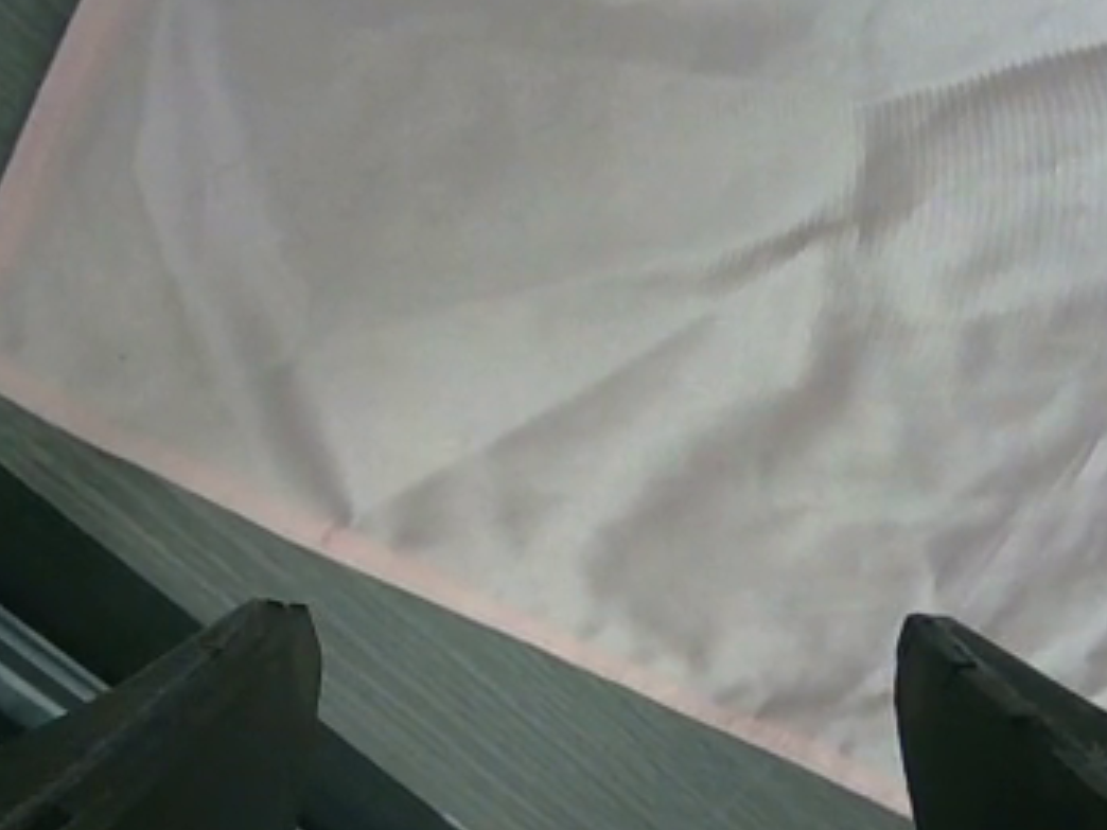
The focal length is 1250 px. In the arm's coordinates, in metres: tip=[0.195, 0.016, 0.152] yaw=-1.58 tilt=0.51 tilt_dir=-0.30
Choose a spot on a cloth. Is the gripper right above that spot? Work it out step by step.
Cloth: at (723, 192)
Going straight down, the gripper lands at: (506, 329)
Offset right in the image ≈ 0.048 m
Offset up in the image ≈ 0.029 m
Image right, in the arm's axes = (cos(yaw), sin(yaw)) = (cos(-1.58), sin(-1.58)) = (-0.009, -1.000)
Image up, in the arm's axes = (-sin(yaw), cos(yaw)) = (1.000, -0.009)
Move = offset right × image right + offset up × image up = 0.048 × (-0.009, -1.000) + 0.029 × (1.000, -0.009) = (0.029, -0.048) m
New position = tip + move = (0.195, 0.016) + (0.029, -0.048) = (0.224, -0.032) m
Distance to move = √(0.029² + (-0.048)²) = 0.056 m
Lined up (within 0.02 m)? 0.056 ≥ 0.02, so no
